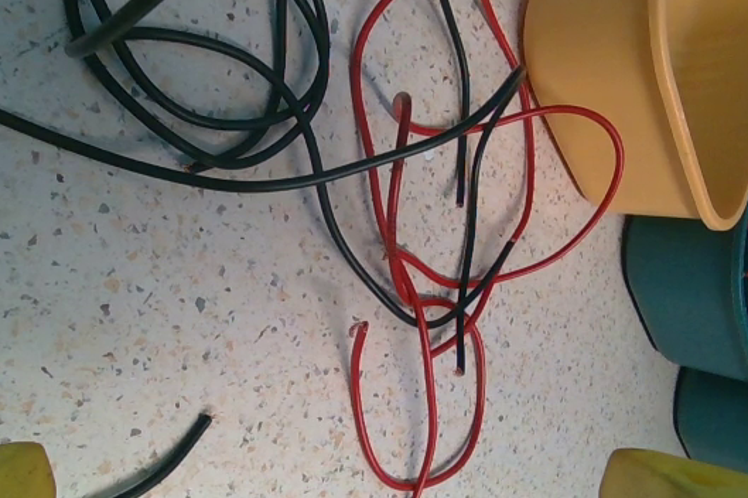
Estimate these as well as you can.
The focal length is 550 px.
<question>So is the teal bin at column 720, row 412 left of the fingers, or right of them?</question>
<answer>The teal bin at column 720, row 412? right.</answer>
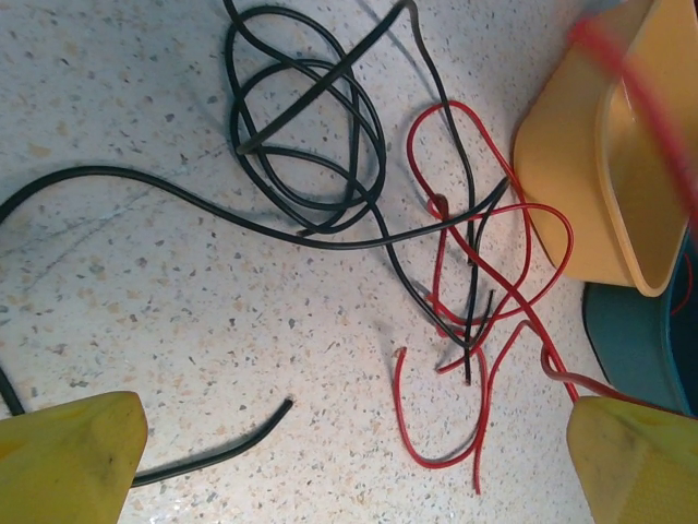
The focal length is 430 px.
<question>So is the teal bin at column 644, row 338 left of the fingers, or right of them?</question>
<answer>The teal bin at column 644, row 338? right.</answer>
